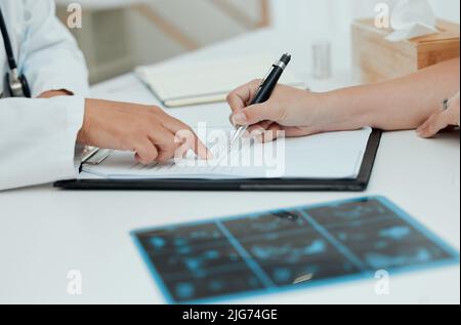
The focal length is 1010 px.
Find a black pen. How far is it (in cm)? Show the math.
Position in the image: (264, 90)
Opposite edges: (229, 147), (287, 54)
Size in pixels = sqrt((287 - 229)**2 + (147 - 54)**2) = 110 px
Physical size ~ 11.5 cm
Depth = focal length * physical size / size in pixels = 1010 * 11.5 / 110 = 105.6 cm
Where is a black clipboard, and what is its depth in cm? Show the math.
Position in the image: (245, 185)
Opposite edges: (54, 185), (371, 172)
Size in pixels = sqrt((371 - 54)**2 + (185 - 172)**2) = 317 px
Physical size ~ 29.7 cm
Depth = focal length * physical size / size in pixels = 1010 * 29.7 / 317 = 94.6 cm
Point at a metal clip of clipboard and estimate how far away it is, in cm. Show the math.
Position in the image: (95, 155)
Opposite edges: (82, 158), (113, 151)
Size in pixels = sqrt((113 - 82)**2 + (158 - 151)**2) = 32 px
Physical size ~ 3.3 cm
Depth = focal length * physical size / size in pixels = 1010 * 3.3 / 32 = 104.2 cm
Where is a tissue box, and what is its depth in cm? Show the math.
Position in the image: (399, 53)
Opposite edges: (352, 56), (459, 44)
Size in pixels = sqrt((459 - 352)**2 + (56 - 44)**2) = 108 px
Physical size ~ 12.8 cm
Depth = focal length * physical size / size in pixels = 1010 * 12.8 / 108 = 119.7 cm
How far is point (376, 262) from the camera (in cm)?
79.1
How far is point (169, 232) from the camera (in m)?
0.866
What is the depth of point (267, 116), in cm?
103.8
